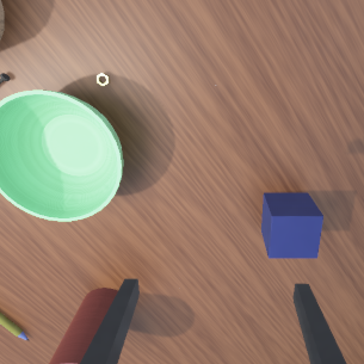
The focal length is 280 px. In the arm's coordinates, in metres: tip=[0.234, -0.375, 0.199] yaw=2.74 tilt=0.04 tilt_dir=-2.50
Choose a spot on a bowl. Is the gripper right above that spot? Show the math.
Bowl: at (52, 154)
Spot straight below the gripper: (215, 164)
Offset right in the picture ≈ -0.154 m
Offset up in the picture ≈ 0.009 m
Picture right, in the arm's axes = (cos(yaw), sin(yaw)) = (cos(2.74), sin(2.74)) = (-0.920, 0.391)
Picture up, in the arm's axes = (-sin(yaw), cos(yaw)) = (-0.391, -0.920)
Move = offset right × picture right + offset up × picture up = -0.154 × (-0.920, 0.391) + 0.009 × (-0.391, -0.920) = (0.138, -0.068) m
Target = tip + move = (0.234, -0.375) + (0.138, -0.068) = (0.372, -0.443) m
Length of the move = √(0.138² + (-0.068)²) = 0.154 m
Lined up (within 0.02 m)? 0.154 ≥ 0.02, so no
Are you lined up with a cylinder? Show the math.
Cylinder: at (79, 336)
Spot straight below the gripper: (215, 164)
Offset right in the picture ≈ -0.127 m
Offset up in the picture ≈ -0.155 m
Picture right, in the arm's axes = (cos(yaw), sin(yaw)) = (cos(2.74), sin(2.74)) = (-0.920, 0.391)
Picture up, in the arm's axes = (-sin(yaw), cos(yaw)) = (-0.391, -0.920)
Move = offset right × picture right + offset up × picture up = -0.127 × (-0.920, 0.391) + (-0.155) × (-0.391, -0.920) = (0.177, 0.093) m
Target = tip + move = (0.234, -0.375) + (0.177, 0.093) = (0.411, -0.282) m
Length of the move = √(0.177² + 0.093²) = 0.200 m
Lined up (within 0.02 m)? 0.200 ≥ 0.02, so no
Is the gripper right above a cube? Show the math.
Cube: at (291, 226)
Spot straight below the gripper: (215, 164)
Offset right in the picture ≈ 0.066 m
Offset up in the picture ≈ -0.038 m
Picture right, in the arm's axes = (cos(yaw), sin(yaw)) = (cos(2.74), sin(2.74)) = (-0.920, 0.391)
Picture up, in the arm's axes = (-sin(yaw), cos(yaw)) = (-0.391, -0.920)
Move = offset right × picture right + offset up × picture up = 0.066 × (-0.920, 0.391) + (-0.038) × (-0.391, -0.920) = (-0.046, 0.061) m
Target = tip + move = (0.234, -0.375) + (-0.046, 0.061) = (0.188, -0.314) m
Length of the move = √((-0.046)² + 0.061²) = 0.076 m
Lined up (within 0.02 m)? 0.076 ≥ 0.02, so no
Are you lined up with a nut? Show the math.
Nut: at (99, 79)
Spot straight below the gripper: (215, 164)
Offset right in the picture ≈ -0.102 m
Offset up in the picture ≈ 0.078 m
Picture right, in the arm's axes = (cos(yaw), sin(yaw)) = (cos(2.74), sin(2.74)) = (-0.920, 0.391)
Picture up, in the arm's axes = (-sin(yaw), cos(yaw)) = (-0.391, -0.920)
Move = offset right × picture right + offset up × picture up = -0.102 × (-0.920, 0.391) + 0.078 × (-0.391, -0.920) = (0.063, -0.112) m
Target = tip + move = (0.234, -0.375) + (0.063, -0.112) = (0.297, -0.487) m
Length of the move = √(0.063² + (-0.112)²) = 0.129 m
Lined up (within 0.02 m)? 0.129 ≥ 0.02, so no
